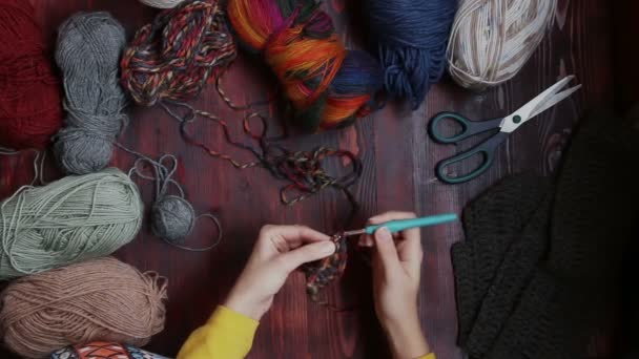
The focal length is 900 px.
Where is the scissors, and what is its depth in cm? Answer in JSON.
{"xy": [490, 126], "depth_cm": 109.8}
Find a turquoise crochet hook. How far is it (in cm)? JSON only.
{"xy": [406, 224], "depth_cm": 99.4}
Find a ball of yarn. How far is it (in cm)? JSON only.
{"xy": [89, 90], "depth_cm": 102.0}
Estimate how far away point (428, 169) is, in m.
1.109
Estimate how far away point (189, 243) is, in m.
1.096
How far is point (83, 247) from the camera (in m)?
1.002
